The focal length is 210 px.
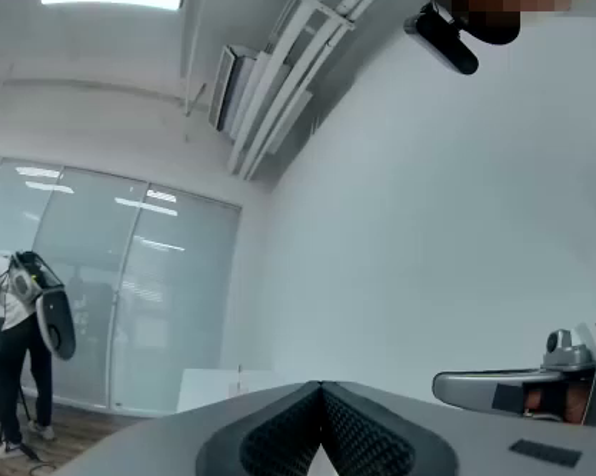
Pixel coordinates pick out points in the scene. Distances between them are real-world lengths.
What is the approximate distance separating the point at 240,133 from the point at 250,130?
4.23 inches

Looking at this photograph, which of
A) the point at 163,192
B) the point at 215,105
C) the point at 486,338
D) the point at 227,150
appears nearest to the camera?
the point at 486,338

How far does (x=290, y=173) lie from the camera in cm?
217.8

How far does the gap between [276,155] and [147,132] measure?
165.9 centimetres

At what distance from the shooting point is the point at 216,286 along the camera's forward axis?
7.218ft

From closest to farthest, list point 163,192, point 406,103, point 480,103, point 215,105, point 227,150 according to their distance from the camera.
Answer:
1. point 480,103
2. point 406,103
3. point 215,105
4. point 163,192
5. point 227,150

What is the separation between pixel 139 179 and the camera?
2.132 metres

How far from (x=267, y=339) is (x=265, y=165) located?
2199mm

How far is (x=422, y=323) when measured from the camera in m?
0.531

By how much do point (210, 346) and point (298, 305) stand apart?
4.357 ft

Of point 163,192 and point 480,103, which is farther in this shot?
point 163,192

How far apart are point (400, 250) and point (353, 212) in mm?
377

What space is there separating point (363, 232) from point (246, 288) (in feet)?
5.710

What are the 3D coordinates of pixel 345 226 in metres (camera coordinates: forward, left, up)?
(1.057, -0.232, 0.060)

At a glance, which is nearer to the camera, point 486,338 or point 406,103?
point 486,338

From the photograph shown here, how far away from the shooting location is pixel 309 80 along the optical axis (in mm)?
1475

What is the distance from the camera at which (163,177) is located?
2.262 meters

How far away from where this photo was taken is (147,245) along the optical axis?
2.011 m

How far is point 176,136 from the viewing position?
8.048 feet

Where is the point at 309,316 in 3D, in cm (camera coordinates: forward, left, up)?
(114.6, -6.0, -43.8)

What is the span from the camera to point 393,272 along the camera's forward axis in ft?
2.283

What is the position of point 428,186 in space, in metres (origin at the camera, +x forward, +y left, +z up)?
(0.650, -0.426, 0.185)

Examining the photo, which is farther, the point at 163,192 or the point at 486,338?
the point at 163,192
